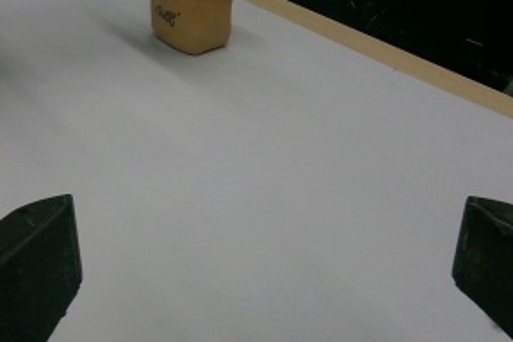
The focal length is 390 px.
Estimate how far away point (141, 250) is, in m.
0.212
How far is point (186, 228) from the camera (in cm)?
22.5
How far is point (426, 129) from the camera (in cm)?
32.1
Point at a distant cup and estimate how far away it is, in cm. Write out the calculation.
Pixel: (195, 13)
Edge pixels: (152, 13), (230, 13)
Span in pixels = 230 - 152 = 78 px
True span ≈ 7.6 cm
Depth = focal length * true span / span in pixels = 390 * 7.6 / 78 = 38.0 cm
